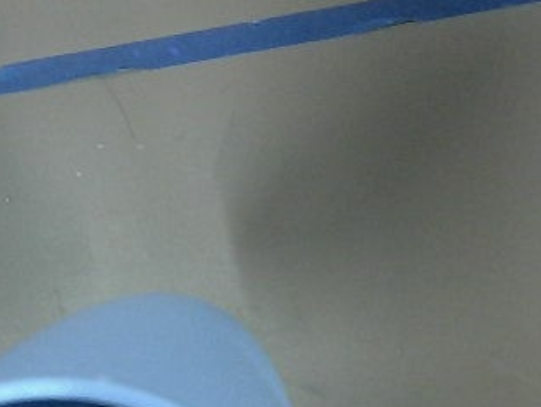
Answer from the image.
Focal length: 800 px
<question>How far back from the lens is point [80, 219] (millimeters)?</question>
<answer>about 277 mm</answer>
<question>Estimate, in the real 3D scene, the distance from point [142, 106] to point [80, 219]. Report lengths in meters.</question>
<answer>about 0.045 m</answer>
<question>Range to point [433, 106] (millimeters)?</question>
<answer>about 266 mm</answer>
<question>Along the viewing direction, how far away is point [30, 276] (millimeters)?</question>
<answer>about 281 mm</answer>
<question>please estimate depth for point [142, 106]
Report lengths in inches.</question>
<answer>about 10.6 in</answer>
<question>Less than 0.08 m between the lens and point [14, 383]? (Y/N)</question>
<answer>N</answer>
